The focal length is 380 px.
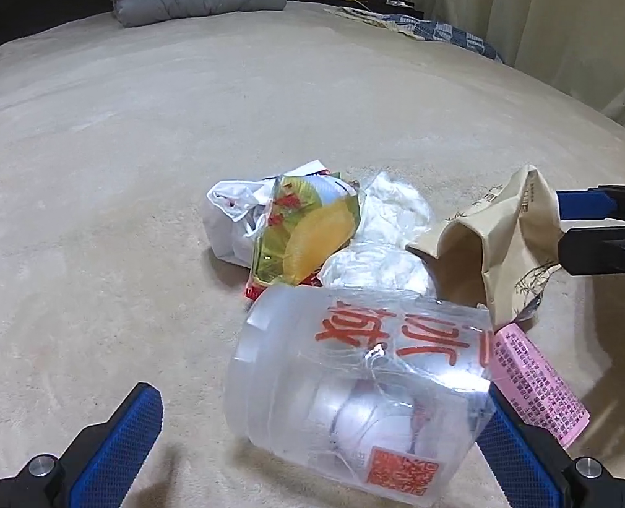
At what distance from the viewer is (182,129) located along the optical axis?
0.316 meters

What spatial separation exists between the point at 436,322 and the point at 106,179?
244 mm

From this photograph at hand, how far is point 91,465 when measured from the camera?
65mm

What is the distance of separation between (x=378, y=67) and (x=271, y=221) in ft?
1.510

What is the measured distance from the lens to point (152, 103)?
369 mm

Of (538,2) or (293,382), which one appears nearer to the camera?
(293,382)

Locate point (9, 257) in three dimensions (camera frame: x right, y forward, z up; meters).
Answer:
(-0.179, 0.174, 0.002)

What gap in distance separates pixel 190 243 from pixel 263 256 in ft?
0.189

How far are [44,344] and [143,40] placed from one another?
0.814m

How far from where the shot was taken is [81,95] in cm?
40.4

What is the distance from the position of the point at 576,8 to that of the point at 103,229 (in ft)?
5.268

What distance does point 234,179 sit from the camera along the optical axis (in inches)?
10.03

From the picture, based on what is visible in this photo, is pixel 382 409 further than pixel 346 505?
No

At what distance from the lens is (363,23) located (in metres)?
1.170

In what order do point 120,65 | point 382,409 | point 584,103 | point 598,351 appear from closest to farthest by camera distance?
1. point 382,409
2. point 598,351
3. point 120,65
4. point 584,103

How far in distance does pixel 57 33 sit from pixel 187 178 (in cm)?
134.1

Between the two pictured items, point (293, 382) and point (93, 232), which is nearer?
point (293, 382)

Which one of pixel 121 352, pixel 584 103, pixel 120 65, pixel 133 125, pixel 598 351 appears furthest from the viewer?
pixel 584 103

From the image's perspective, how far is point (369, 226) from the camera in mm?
193

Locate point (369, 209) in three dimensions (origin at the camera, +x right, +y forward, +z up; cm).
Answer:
(2.9, 19.5, 2.3)

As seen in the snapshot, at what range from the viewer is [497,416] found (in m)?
0.088

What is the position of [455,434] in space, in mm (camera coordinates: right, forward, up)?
(36, 83, -45)

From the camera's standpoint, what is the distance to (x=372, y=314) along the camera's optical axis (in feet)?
0.348
